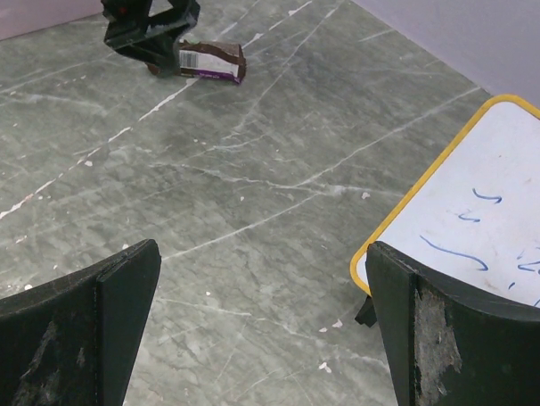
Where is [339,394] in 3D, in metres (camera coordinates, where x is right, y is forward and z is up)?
(0.063, 0.317, -0.176)

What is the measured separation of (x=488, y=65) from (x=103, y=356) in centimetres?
55.4

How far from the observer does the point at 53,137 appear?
40.7 cm

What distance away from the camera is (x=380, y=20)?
1.721 ft

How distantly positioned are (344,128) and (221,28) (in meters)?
0.231

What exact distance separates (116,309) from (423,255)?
274 mm

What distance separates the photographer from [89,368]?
0.092 metres

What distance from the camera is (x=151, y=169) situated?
1.307ft

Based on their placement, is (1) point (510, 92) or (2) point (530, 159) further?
(1) point (510, 92)

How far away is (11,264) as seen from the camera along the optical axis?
13.62 inches

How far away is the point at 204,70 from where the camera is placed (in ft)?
1.448

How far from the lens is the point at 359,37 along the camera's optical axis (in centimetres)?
50.5

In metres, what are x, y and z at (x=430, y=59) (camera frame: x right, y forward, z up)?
(0.231, 0.497, 0.206)

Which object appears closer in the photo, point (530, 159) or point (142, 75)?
point (530, 159)

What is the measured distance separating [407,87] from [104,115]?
39.4 cm

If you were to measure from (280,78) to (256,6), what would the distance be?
14.1 centimetres

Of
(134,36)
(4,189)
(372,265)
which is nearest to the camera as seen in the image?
(372,265)

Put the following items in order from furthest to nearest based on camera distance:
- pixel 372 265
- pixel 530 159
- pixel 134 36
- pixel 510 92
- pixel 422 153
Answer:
pixel 510 92
pixel 422 153
pixel 134 36
pixel 530 159
pixel 372 265

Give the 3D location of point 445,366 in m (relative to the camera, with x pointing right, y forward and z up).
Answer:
(0.042, 0.083, -0.039)

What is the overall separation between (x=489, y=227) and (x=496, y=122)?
0.291ft

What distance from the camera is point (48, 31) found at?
0.472 m

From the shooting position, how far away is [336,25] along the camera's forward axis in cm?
51.2

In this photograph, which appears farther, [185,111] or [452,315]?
[185,111]
